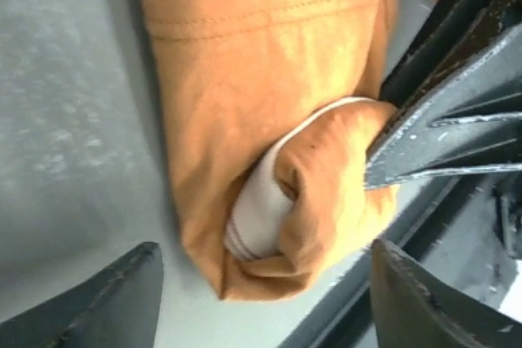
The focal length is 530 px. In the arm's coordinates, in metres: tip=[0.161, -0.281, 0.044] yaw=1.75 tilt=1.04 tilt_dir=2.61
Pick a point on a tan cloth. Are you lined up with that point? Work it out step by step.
Tan cloth: pixel (273, 18)
Going straight down, the gripper lands at: (205, 238)
Offset right in the picture ≈ 0.010 m
Offset up in the picture ≈ 0.065 m
Picture right, in the arm's axes = (cos(yaw), sin(yaw)) = (cos(1.75), sin(1.75)) = (-0.178, 0.984)
Picture up, in the arm's axes = (-sin(yaw), cos(yaw)) = (-0.984, -0.178)
Move = offset right × picture right + offset up × picture up = 0.010 × (-0.178, 0.984) + 0.065 × (-0.984, -0.178) = (-0.066, -0.002) m
New position = tip + move = (0.161, -0.281) + (-0.066, -0.002) = (0.095, -0.283) m
Length of the move = √((-0.066)² + (-0.002)²) = 0.066 m
Lined up (within 0.02 m)? 0.066 ≥ 0.02, so no
